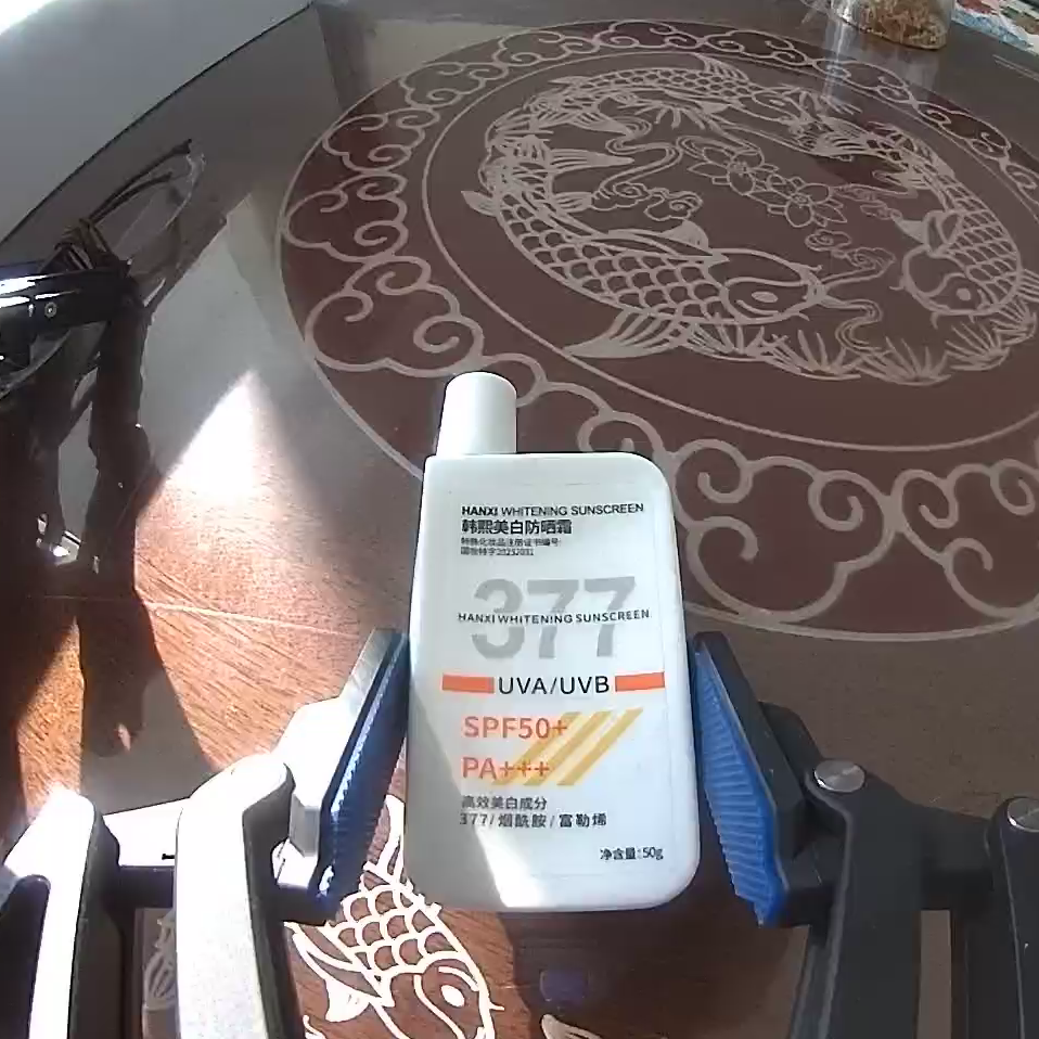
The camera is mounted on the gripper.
To fit around the sunscreen bottle at <551, 713>, the fingers should spread 4.5 centimeters.
